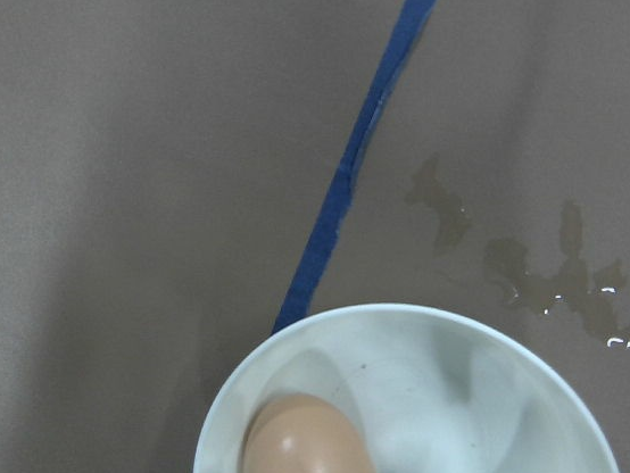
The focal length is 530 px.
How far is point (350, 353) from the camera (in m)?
0.191
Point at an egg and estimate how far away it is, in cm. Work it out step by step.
Pixel: (303, 444)
Edges: (246, 440), (362, 440)
Apparent size = 362 − 246 = 116 px
Actual size ≈ 3.9 cm
Distance from the camera = focal length × actual size / apparent size = 530 × 3.9 / 116 = 17.8 cm
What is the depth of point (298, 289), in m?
0.198
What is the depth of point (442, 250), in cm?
18.7
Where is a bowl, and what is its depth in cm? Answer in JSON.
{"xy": [452, 406], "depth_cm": 18.9}
